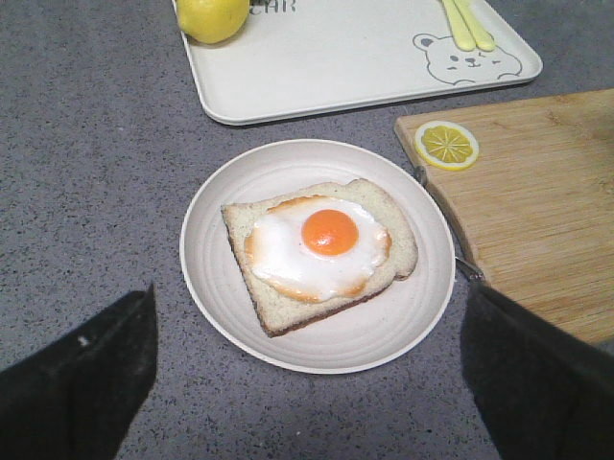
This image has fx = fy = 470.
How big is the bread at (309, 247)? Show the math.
Actual size ~ 13.3 cm
Edge pixels: (242, 274), (402, 212)
Size in pixels = sqrt((402 - 242)**2 + (274 - 212)**2) = 172 px
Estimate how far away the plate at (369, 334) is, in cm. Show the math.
Actual size ~ 19.5 cm
Edge pixels: (180, 256), (453, 256)
Size in pixels = 453 - 180 = 273 px
Depth = focal length * actual size / size in pixels = 470 * 19.5 / 273 = 33.6 cm
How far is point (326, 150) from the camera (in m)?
0.398
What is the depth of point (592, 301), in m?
0.344
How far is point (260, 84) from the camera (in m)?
0.475
